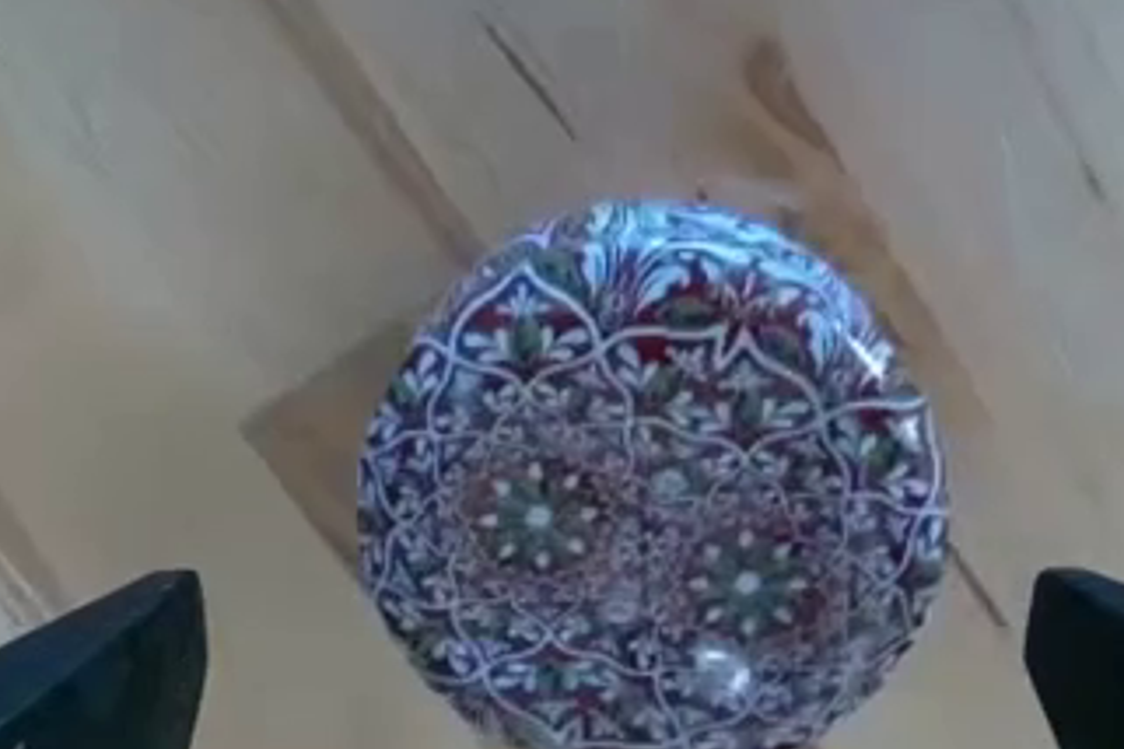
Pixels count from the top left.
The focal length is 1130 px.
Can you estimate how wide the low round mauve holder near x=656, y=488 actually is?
2.3 inches
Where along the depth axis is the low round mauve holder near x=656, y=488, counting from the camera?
4.4 inches
